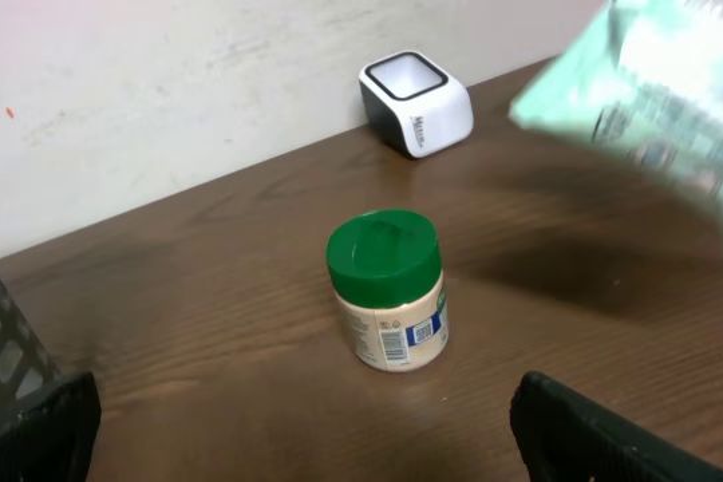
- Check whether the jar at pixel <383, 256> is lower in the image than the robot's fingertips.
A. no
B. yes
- A
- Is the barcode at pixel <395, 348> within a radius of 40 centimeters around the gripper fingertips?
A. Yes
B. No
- A
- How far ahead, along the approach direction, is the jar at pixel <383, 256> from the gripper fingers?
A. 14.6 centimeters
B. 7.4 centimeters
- A
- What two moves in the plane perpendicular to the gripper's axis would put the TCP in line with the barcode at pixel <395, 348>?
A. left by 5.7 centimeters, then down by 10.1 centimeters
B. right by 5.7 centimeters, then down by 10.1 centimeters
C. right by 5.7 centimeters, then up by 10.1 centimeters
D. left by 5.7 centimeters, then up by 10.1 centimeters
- B
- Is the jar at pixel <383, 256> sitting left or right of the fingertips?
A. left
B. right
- B
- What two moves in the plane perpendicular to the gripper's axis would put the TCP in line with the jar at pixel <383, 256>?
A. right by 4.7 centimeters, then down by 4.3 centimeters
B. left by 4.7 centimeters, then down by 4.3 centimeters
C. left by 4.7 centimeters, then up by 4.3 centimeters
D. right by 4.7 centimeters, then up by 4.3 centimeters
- A
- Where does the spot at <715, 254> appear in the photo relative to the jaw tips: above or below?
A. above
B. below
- A
